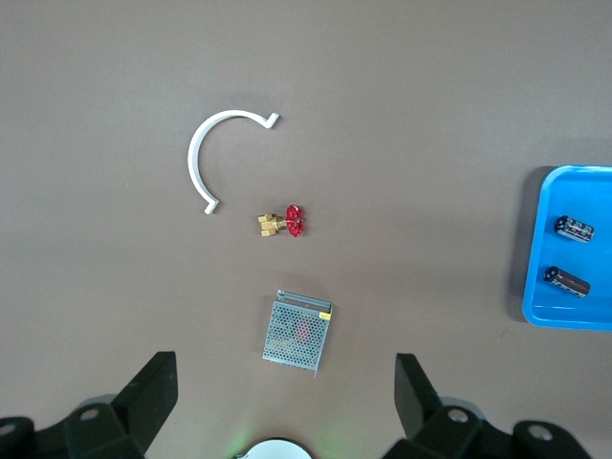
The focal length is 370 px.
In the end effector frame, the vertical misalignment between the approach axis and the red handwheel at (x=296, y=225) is 0.038 m up.
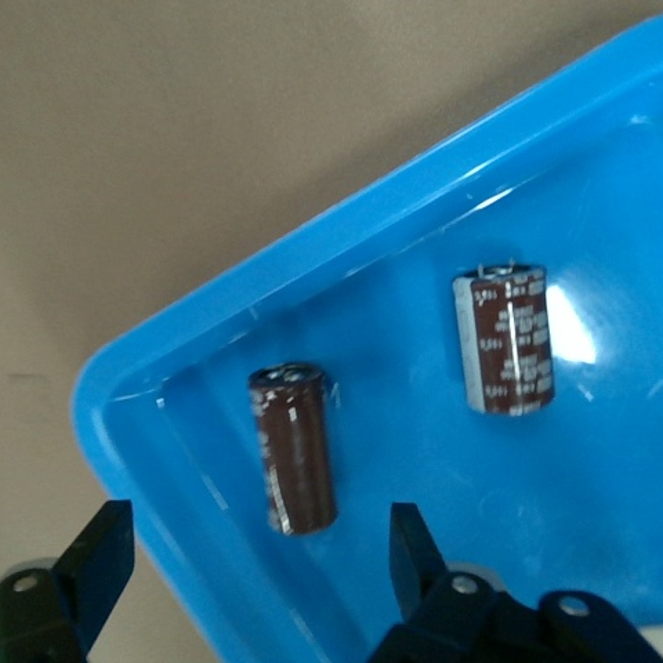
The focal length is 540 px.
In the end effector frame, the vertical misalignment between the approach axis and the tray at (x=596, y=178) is 0.114 m up.
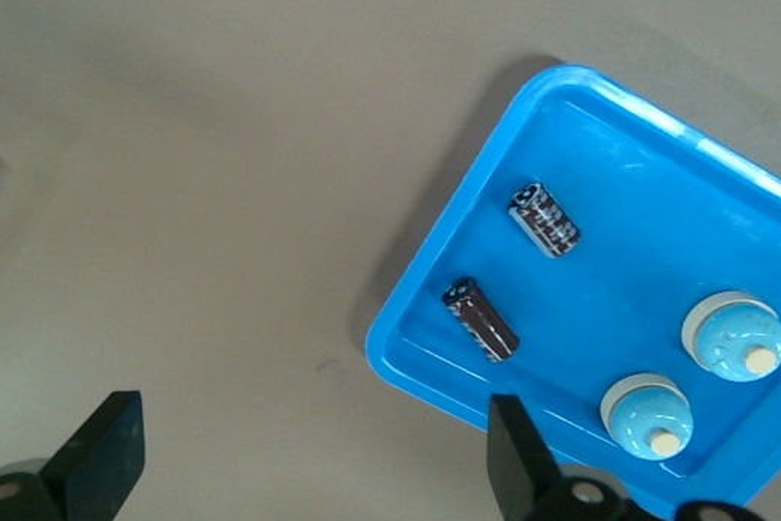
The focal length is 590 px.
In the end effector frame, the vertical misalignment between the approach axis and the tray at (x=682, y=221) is 0.028 m up.
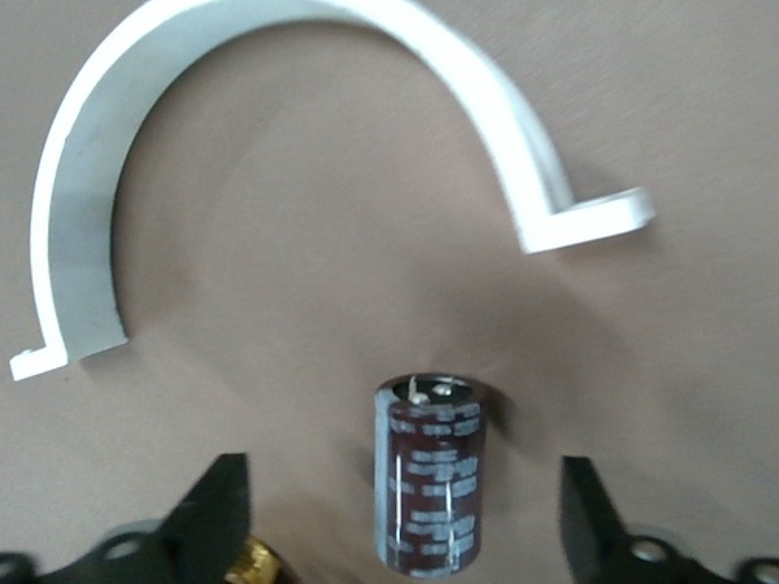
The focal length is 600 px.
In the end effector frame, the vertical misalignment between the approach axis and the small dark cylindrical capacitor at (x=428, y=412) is 0.027 m up.
